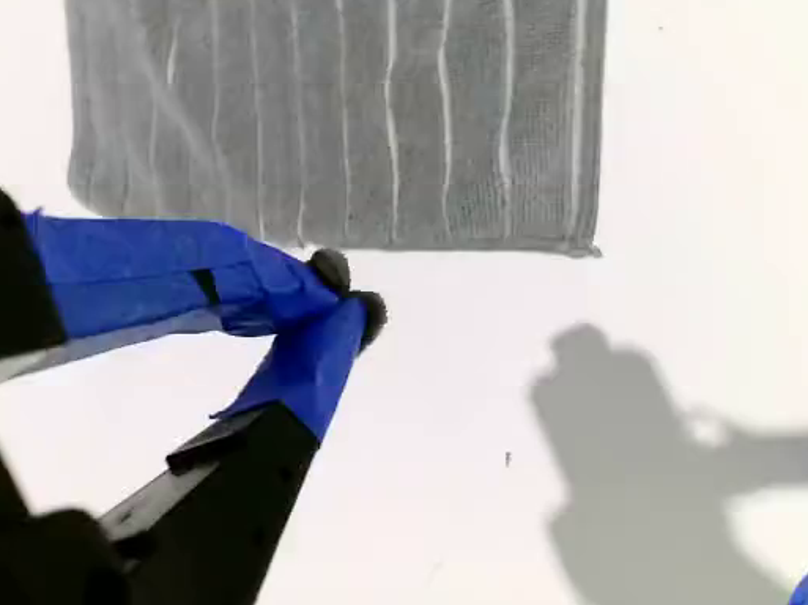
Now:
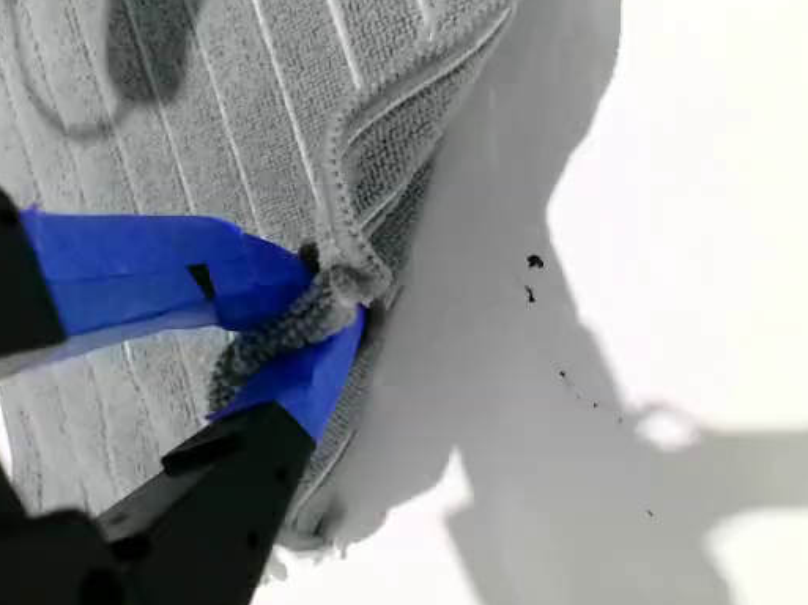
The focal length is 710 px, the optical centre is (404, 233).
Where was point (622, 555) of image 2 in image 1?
out of view
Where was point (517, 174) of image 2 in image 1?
out of view
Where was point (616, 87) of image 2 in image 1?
out of view
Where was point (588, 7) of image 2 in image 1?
out of view
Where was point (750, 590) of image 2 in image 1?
out of view
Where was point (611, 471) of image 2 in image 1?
out of view
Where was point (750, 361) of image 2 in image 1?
out of view
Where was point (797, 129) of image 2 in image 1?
out of view
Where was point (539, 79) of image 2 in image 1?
out of view
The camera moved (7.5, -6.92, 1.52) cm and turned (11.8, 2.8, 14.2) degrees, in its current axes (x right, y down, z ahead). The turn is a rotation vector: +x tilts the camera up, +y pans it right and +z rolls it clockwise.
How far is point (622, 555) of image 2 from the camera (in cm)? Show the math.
In image 1: out of view, so can't triangulate
Depth by eye: about 16.6 cm
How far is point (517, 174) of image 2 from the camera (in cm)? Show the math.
In image 1: out of view, so can't triangulate
Depth by eye: about 17.1 cm
